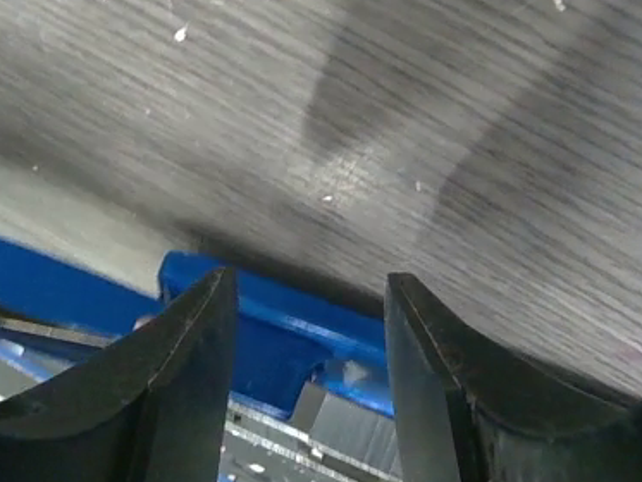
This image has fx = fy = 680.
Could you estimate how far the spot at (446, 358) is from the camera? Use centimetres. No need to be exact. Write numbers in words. nine centimetres
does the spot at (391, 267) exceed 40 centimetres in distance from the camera no
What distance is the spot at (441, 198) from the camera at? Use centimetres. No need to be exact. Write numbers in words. fifteen centimetres
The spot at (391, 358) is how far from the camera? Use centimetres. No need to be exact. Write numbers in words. thirteen centimetres
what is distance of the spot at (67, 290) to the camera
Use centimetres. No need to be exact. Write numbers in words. eighteen centimetres
